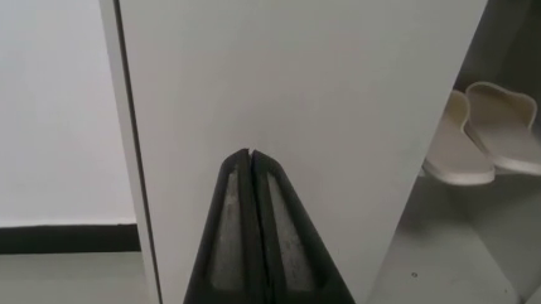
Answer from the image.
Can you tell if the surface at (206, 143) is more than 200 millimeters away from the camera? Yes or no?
Yes

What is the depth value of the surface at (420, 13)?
327 millimeters

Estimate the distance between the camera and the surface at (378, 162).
408 millimeters

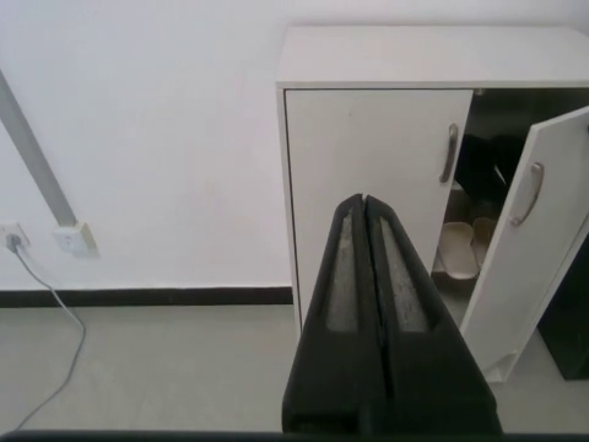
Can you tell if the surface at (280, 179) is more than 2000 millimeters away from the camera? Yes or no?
No

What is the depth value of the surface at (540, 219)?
640 millimeters

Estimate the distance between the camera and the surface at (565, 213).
668 millimeters

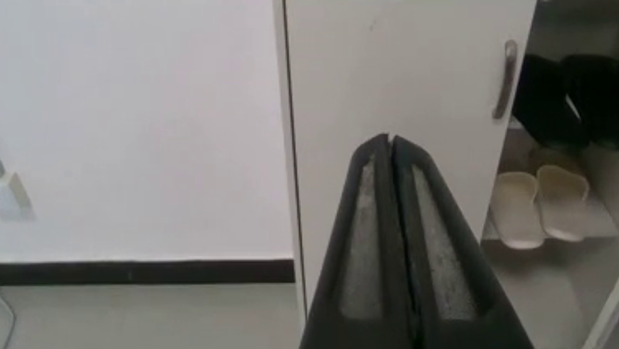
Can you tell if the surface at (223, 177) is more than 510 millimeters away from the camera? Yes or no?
Yes

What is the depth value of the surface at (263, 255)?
1306 millimeters

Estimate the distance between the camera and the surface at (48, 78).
1015 millimeters

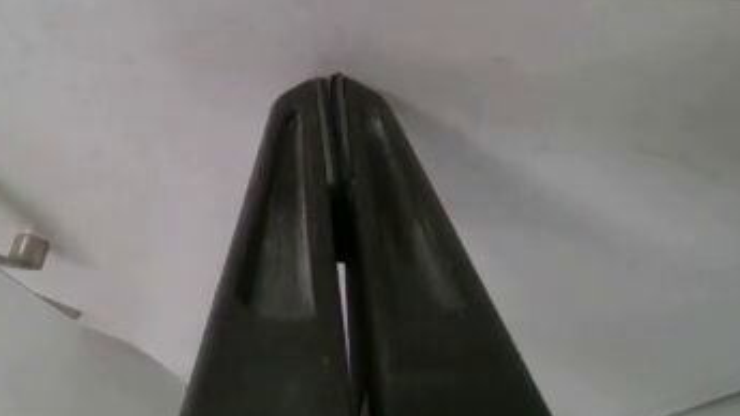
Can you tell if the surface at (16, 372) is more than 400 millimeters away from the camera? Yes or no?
Yes

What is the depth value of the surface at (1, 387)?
924 millimeters

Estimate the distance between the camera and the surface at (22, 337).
948 millimeters

